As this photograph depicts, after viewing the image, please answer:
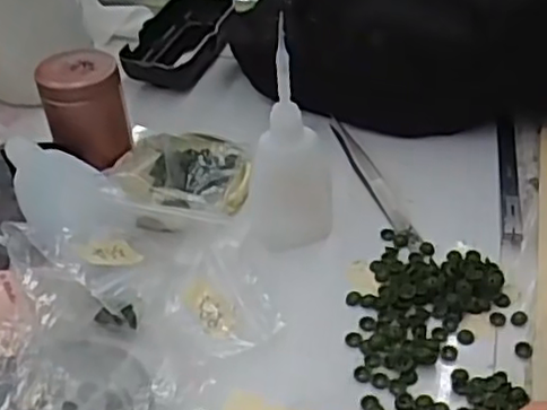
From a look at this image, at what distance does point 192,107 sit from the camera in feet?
1.78

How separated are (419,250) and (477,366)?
0.259 feet

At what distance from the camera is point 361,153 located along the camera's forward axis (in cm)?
45.9

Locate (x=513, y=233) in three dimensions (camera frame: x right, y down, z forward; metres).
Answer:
(0.131, 0.016, 0.394)

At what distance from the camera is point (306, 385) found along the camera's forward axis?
1.112 feet

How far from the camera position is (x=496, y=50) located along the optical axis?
458 mm

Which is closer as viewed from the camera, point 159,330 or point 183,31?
point 159,330

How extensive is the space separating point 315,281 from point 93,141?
0.541ft

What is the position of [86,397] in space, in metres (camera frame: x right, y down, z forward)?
(-0.080, 0.084, 0.344)

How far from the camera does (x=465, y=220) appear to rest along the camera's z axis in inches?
16.12

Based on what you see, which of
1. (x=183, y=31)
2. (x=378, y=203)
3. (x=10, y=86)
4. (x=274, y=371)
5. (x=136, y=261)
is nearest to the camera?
(x=274, y=371)

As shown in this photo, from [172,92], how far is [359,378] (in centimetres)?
27.5

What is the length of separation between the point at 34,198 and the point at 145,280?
8.5 centimetres

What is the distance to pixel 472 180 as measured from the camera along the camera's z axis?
440mm

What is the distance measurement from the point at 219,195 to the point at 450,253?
13.1 centimetres

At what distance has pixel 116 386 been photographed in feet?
1.13

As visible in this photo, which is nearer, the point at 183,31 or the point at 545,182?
the point at 545,182

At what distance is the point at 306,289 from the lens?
37.8 cm

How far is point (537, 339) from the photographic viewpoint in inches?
13.60

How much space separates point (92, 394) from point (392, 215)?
181 millimetres

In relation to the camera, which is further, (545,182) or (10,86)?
(10,86)

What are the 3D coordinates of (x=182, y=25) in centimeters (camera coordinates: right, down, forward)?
(-7.1, -14.4, 60.8)

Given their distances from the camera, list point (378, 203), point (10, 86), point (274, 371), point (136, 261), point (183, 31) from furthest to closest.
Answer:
point (183, 31) → point (10, 86) → point (378, 203) → point (136, 261) → point (274, 371)
